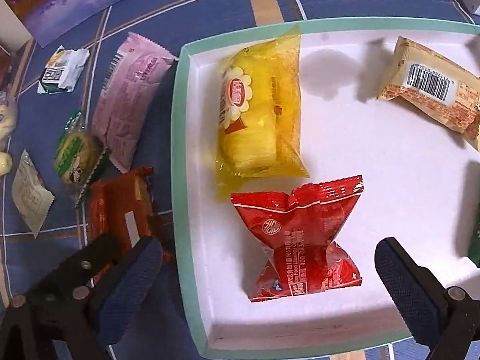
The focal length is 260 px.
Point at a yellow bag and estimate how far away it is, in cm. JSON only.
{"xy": [260, 101], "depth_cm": 14.9}
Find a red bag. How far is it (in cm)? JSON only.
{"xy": [298, 225], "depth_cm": 12.5}
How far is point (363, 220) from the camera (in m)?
0.166
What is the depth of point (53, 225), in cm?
20.0
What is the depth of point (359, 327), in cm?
14.6
